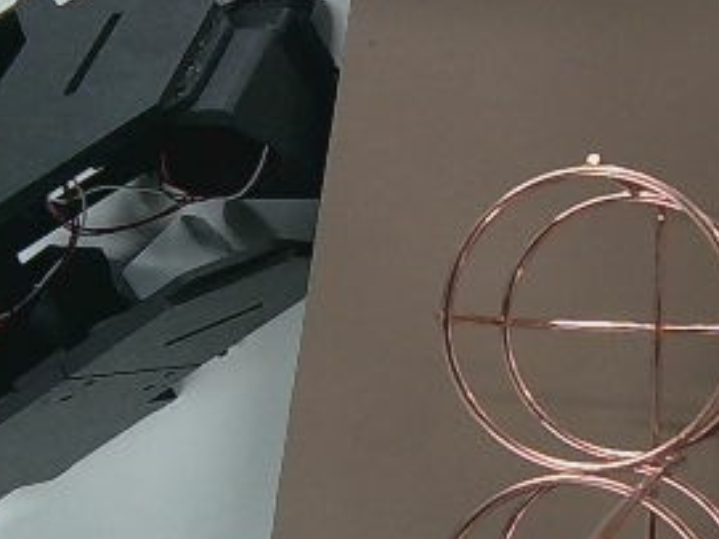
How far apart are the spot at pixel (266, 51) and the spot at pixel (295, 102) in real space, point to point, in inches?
about 1 inch

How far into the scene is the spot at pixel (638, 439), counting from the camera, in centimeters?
about 50 centimeters

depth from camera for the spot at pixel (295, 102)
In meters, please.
about 0.59 meters

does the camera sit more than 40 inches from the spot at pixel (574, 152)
nope

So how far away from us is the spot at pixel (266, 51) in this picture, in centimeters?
about 57 centimeters

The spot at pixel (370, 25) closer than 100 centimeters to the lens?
yep

